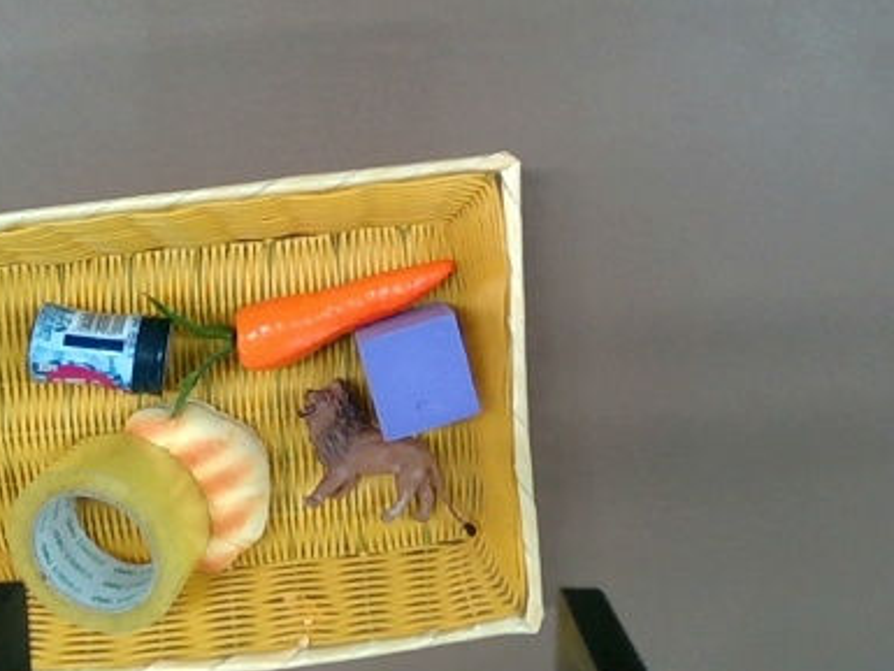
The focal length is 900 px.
Prompt: Using depth, how far is the brown lion figurine near [351, 451] from the tape near [110, 593] in cm? Leave out the unit.
Response: 17.3

Prompt: Does the tape near [110, 593] measure less than 9 cm from side to side?
Response: No

